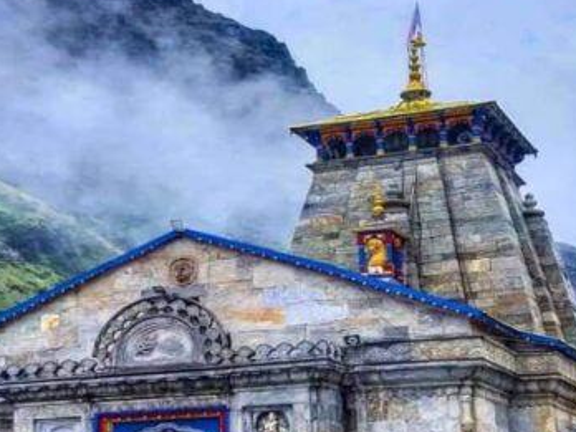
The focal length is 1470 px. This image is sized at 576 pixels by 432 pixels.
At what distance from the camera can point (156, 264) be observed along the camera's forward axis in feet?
110

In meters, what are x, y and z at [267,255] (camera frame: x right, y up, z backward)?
(-0.46, -0.88, -32.55)

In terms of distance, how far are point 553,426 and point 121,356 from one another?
987cm

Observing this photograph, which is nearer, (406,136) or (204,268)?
(204,268)

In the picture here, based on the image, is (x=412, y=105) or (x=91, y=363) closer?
(x=91, y=363)

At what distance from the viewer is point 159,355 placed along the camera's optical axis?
3201cm

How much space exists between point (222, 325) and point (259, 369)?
2.07 metres

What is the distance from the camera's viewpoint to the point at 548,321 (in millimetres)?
36771

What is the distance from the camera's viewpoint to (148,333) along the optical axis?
32273mm

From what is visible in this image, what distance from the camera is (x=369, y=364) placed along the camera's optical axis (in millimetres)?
31140

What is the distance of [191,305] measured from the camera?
105 feet

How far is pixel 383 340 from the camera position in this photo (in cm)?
3137

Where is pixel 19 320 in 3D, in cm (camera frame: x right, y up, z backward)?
(-630, -244, -3433)

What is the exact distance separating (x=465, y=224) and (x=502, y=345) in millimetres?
5356

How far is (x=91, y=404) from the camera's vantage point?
31815mm

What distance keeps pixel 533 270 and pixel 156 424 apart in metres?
11.5

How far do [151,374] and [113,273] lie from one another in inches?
128

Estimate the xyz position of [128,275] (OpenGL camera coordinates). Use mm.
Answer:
(-3643, -1359, -33524)

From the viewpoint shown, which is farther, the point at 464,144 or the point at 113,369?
the point at 464,144

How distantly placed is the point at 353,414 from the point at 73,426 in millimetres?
6117

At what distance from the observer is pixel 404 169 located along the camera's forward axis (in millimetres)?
38679
